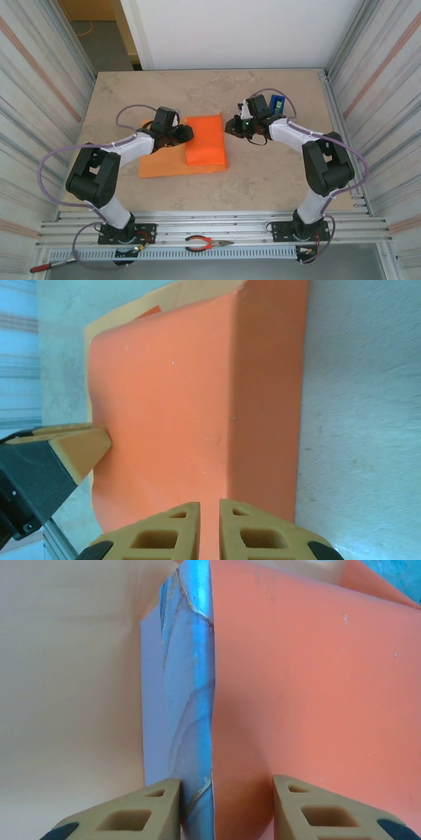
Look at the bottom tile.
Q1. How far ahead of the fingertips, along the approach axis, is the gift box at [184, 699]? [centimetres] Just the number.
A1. 0.8

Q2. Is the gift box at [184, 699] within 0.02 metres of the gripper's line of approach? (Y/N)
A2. N.

